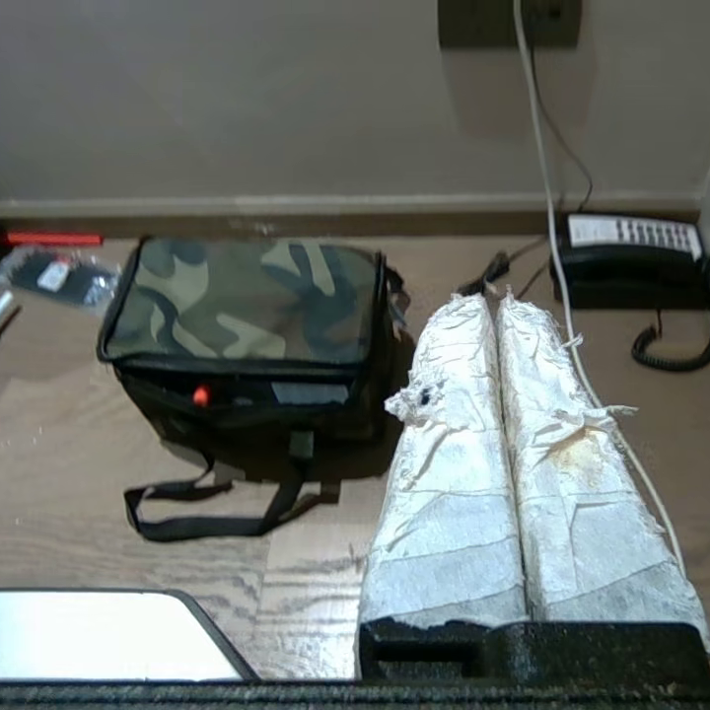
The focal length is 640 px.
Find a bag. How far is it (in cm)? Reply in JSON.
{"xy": [248, 331], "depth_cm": 72.9}
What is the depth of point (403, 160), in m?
0.946
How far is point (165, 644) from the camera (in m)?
0.453
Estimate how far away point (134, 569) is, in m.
0.748
